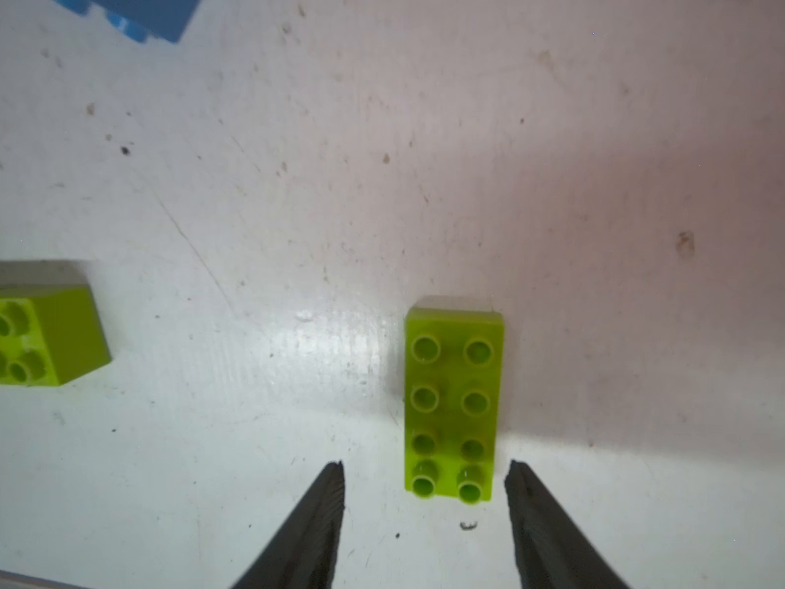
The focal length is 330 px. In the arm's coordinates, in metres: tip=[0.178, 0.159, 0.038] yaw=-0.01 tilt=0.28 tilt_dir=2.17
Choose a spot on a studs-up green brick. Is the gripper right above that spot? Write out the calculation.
Studs-up green brick: at (452, 340)
Where the gripper would land: (427, 439)
Offset right in the image: about 0.008 m
Offset up in the image: about 0.033 m
Image right, in the arm's axes = (cos(yaw), sin(yaw)) = (cos(-0.01), sin(-0.01)) = (1.000, -0.010)
Image up, in the arm's axes = (-sin(yaw), cos(yaw)) = (0.010, 1.000)
Move = offset right * image right + offset up * image up = 0.008 * (1.000, -0.010) + 0.033 * (0.010, 1.000) = (0.008, 0.033) m
Goal = tip + move = (0.178, 0.159) + (0.008, 0.033) = (0.186, 0.192) m
Distance to move = sqrt(0.008^2 + 0.033^2) = 0.034 m
Lined up (within 0.02 m)? 0.034 >= 0.02, so no
